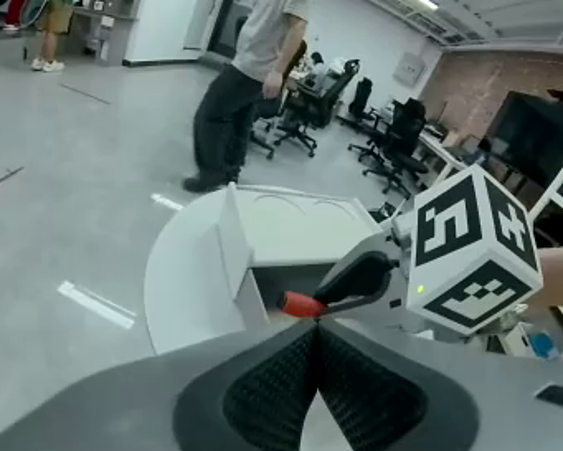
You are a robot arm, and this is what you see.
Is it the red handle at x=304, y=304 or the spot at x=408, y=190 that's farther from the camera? Looks like the spot at x=408, y=190.
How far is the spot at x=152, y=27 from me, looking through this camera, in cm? Maybe 264.5 centimeters.
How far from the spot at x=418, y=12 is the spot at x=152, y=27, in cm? They're about 398.7 centimeters apart.
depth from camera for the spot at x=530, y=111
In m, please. Estimated at 1.367 meters.
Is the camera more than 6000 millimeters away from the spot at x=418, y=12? No.
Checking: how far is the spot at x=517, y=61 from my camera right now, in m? It's about 1.879 meters away.
